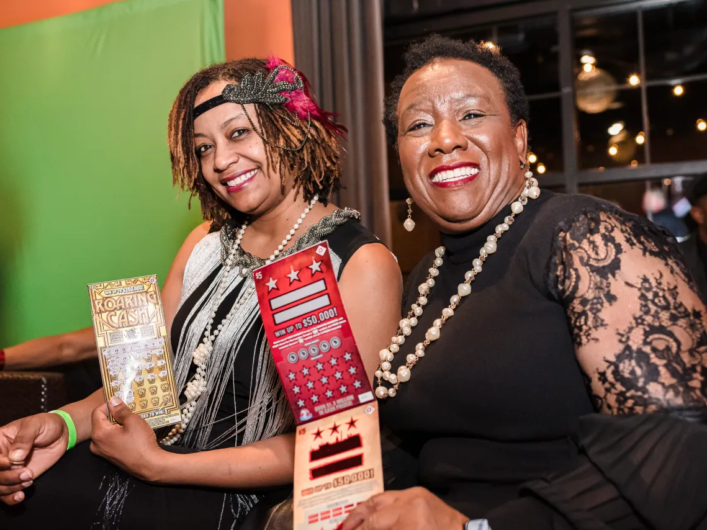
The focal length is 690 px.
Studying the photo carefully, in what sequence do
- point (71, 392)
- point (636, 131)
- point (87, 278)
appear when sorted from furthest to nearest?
point (636, 131)
point (87, 278)
point (71, 392)

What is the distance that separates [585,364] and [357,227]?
0.78 metres

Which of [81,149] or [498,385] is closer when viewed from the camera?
[498,385]

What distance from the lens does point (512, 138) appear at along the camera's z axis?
1.29m

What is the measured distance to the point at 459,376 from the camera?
1.11 m

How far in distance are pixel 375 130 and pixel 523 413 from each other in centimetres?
223

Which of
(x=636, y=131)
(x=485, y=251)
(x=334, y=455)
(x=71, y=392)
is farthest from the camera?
(x=636, y=131)

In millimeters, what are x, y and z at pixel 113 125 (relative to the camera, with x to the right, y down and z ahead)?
(-1010, -589, 2915)

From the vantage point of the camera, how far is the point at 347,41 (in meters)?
3.18

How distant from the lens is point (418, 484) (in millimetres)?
1312

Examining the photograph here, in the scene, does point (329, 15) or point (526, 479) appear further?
point (329, 15)

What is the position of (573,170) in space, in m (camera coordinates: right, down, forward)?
(1.13, -0.48, 3.49)

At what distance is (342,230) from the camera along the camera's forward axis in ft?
5.37

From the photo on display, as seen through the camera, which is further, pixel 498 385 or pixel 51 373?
pixel 51 373

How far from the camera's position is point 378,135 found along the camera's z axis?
3.09 m

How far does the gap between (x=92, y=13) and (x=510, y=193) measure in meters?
2.43

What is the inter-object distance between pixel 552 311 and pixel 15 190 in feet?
8.97

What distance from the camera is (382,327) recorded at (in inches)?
55.7

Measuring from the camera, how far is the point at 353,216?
169 cm

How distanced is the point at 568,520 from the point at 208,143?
120 cm

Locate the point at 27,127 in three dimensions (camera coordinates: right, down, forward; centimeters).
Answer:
(-144, -61, 307)

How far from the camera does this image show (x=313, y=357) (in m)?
0.96

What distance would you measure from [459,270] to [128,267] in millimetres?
1960
